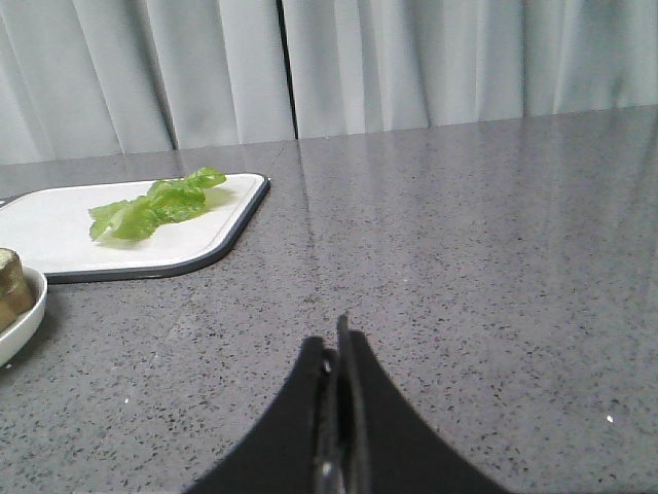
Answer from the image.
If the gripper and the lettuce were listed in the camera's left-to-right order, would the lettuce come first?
yes
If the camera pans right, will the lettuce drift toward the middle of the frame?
no
